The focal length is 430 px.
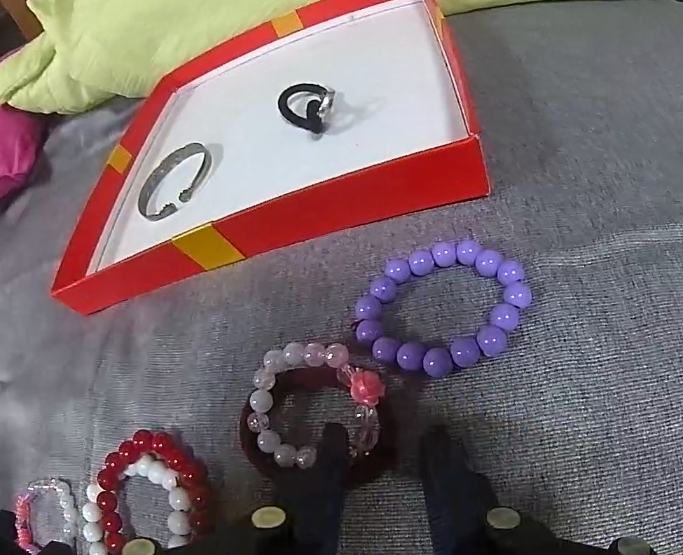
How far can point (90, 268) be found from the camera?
269 millimetres

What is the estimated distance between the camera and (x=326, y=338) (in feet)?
0.523

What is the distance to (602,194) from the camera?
6.01 inches

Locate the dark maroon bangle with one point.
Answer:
(251, 439)

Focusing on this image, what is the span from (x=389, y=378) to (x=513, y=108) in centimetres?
15.9

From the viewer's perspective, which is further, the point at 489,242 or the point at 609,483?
the point at 489,242

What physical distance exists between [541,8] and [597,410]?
1.112ft

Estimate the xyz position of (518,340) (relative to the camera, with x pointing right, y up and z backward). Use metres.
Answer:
(0.058, -0.020, -0.131)

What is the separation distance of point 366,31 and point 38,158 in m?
0.494

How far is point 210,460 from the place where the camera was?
147 millimetres

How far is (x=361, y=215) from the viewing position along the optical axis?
181 mm

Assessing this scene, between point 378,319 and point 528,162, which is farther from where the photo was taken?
point 528,162

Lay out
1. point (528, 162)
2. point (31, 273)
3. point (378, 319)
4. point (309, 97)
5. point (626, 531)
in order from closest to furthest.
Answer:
point (626, 531) < point (378, 319) < point (528, 162) < point (309, 97) < point (31, 273)

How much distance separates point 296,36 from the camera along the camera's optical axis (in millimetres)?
350

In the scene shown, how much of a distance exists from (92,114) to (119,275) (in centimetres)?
39.4

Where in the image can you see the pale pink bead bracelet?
(314, 401)

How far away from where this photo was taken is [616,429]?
4.04 inches

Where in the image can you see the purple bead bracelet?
(443,305)

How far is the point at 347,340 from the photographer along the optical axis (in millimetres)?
155

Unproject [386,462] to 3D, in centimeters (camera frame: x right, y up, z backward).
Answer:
(1.3, -5.6, -12.3)
